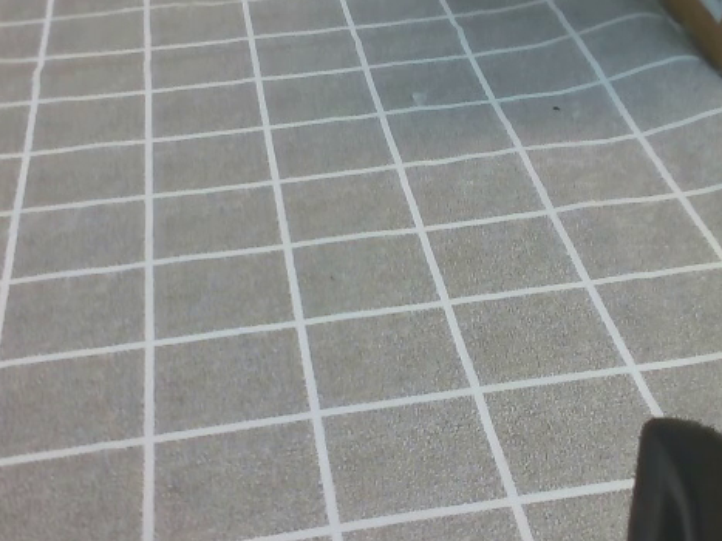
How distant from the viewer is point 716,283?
1.005ft

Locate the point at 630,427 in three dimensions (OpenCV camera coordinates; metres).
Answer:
(0.076, 0.044, 0.264)

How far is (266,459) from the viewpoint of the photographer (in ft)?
0.85

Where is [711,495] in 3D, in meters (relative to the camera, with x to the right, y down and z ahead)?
(0.034, 0.022, 0.090)

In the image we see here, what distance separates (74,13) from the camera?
18.43 inches

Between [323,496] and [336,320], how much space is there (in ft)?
0.22

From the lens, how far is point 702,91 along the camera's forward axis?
387 mm

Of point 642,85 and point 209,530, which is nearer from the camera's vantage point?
point 209,530

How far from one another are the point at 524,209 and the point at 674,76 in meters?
0.11

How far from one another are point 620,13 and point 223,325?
10.02 inches

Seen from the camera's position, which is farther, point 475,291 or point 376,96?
point 376,96

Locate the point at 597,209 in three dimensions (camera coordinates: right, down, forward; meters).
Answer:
(0.084, -0.022, 0.337)

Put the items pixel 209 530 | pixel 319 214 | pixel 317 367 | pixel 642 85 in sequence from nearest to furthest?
pixel 209 530 → pixel 317 367 → pixel 319 214 → pixel 642 85

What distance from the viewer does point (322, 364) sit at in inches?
11.27

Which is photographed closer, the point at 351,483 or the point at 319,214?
the point at 351,483

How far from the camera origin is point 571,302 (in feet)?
0.99

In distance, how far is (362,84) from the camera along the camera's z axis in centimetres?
40.8

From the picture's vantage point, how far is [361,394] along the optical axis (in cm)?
27.6

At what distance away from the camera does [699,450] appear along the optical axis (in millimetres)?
101

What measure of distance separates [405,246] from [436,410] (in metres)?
0.07

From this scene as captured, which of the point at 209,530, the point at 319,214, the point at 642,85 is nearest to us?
the point at 209,530

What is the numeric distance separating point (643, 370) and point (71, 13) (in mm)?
334

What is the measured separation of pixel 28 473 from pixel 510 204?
0.611 ft
